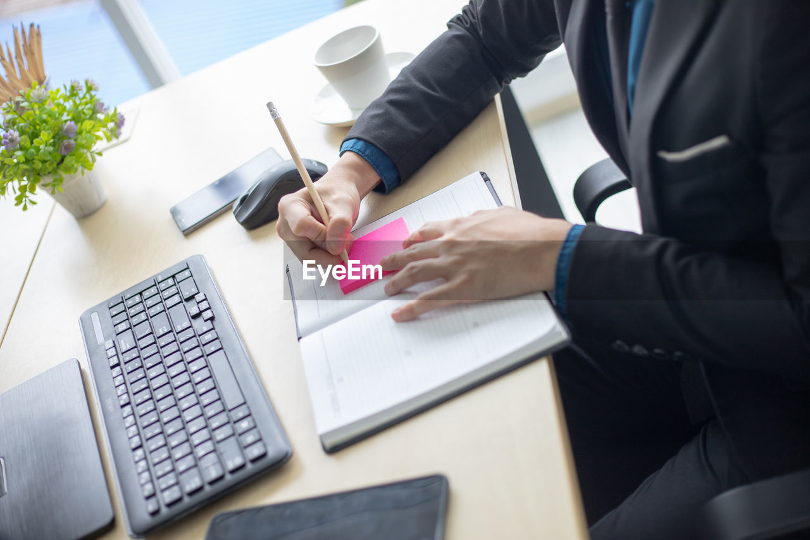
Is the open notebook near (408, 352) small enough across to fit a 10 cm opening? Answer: No
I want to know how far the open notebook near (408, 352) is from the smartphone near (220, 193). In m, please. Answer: 0.369 m
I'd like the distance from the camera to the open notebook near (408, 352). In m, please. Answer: The open notebook near (408, 352) sits about 0.595 m away.
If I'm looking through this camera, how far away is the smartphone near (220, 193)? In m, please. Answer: Close to 0.862 m.
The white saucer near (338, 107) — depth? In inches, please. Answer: It's 35.5 in away.
